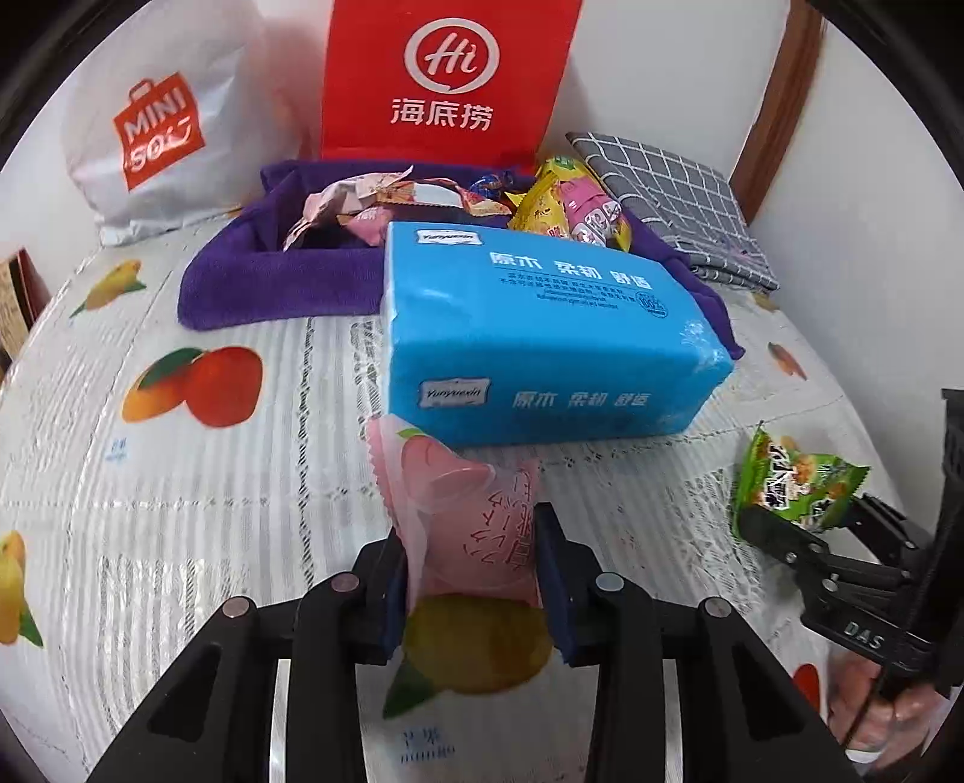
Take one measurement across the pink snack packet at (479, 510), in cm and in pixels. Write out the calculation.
Actual size ≈ 4.3 cm
Edge pixels: (389, 514), (533, 508)
Apparent size = √((533 - 389)² + (514 - 508)²) = 144 px
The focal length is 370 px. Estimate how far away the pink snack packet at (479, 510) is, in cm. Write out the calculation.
Distance from the camera = focal length · actual size / apparent size = 370 · 4.3 / 144 = 11.0 cm
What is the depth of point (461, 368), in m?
0.117
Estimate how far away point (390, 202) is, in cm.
15.9
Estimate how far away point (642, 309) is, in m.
0.137
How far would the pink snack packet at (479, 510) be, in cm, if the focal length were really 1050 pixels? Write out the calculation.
Distance from the camera = focal length · actual size / apparent size = 1050 · 4.3 / 144 = 31.4 cm
